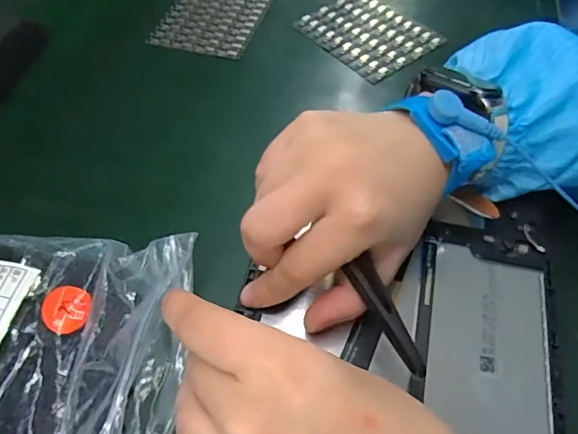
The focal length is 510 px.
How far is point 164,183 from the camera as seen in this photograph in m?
0.316

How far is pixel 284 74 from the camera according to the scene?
0.386 m

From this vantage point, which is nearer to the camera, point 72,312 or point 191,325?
point 191,325

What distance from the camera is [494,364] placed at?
23.0 cm

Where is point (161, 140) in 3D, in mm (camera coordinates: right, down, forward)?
(-86, -51, 342)

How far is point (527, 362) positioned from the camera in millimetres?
229

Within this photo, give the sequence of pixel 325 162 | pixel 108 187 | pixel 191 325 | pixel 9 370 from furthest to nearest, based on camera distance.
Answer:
pixel 108 187
pixel 9 370
pixel 325 162
pixel 191 325

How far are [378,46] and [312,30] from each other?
5.6cm

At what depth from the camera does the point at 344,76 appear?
1.277 feet

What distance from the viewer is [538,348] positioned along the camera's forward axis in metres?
0.233

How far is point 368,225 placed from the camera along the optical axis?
0.203 metres

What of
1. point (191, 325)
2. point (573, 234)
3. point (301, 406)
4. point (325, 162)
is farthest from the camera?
point (573, 234)

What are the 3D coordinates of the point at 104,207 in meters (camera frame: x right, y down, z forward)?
(-0.114, -0.006, 0.311)

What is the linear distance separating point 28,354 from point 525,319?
23.6 cm

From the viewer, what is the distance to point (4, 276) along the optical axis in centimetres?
25.3

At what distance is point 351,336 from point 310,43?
0.265 meters

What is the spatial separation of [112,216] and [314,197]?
156 millimetres

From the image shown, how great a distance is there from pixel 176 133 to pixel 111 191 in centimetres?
6.1

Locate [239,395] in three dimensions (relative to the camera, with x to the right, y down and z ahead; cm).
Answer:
(-1.6, 5.7, 16.3)

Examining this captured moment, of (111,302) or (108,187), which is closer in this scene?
(111,302)

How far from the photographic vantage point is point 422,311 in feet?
0.792

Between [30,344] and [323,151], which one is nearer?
[323,151]

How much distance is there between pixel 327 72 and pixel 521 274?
212 mm
